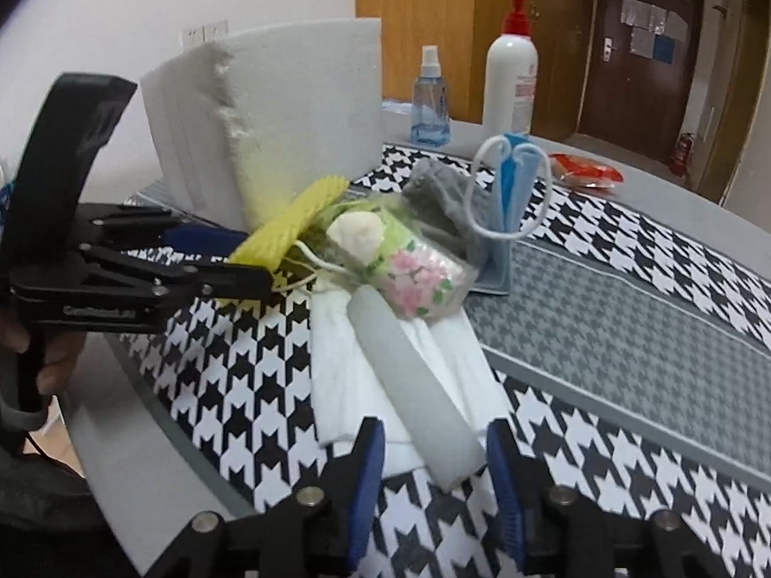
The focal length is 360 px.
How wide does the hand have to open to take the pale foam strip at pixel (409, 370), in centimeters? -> Probably around 2.1 cm.
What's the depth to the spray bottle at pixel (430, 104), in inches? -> I'd say 14.1 in.
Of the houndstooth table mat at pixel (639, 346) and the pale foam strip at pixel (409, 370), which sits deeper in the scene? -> The houndstooth table mat is the more distant one.
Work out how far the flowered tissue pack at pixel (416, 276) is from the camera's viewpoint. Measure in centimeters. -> The flowered tissue pack at pixel (416, 276) sits about 16.4 cm away.
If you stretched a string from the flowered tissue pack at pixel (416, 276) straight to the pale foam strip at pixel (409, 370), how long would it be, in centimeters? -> roughly 4.4 cm
